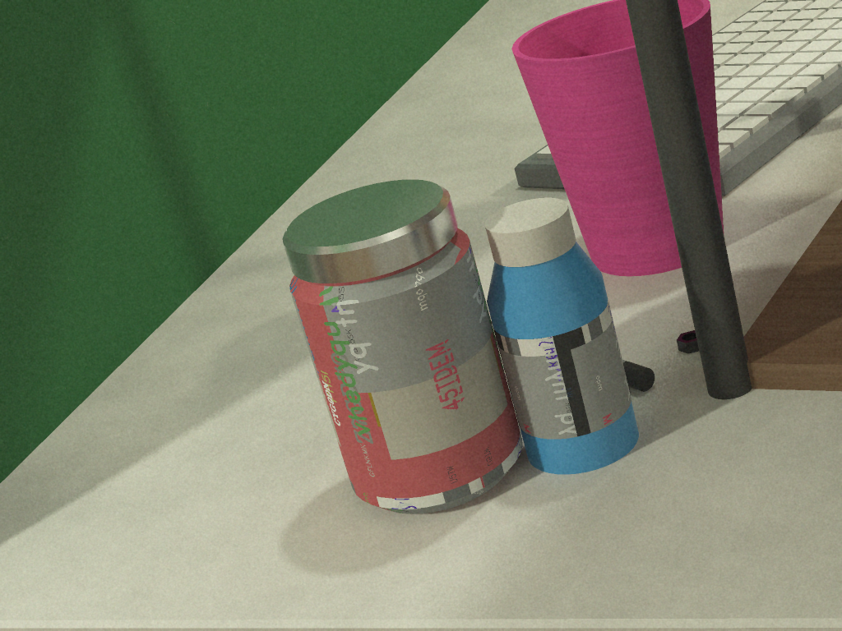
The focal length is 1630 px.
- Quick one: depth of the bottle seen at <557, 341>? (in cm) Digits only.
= 56.7
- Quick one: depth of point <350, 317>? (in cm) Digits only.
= 55.4
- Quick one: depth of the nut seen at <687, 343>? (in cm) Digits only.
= 64.9
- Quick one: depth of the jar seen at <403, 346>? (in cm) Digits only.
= 55.7
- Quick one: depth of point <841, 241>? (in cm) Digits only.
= 68.5
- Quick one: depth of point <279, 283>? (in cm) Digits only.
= 84.1
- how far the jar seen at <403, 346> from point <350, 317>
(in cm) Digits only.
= 2.1
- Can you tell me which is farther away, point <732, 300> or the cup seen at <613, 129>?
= cup seen at <613, 129>
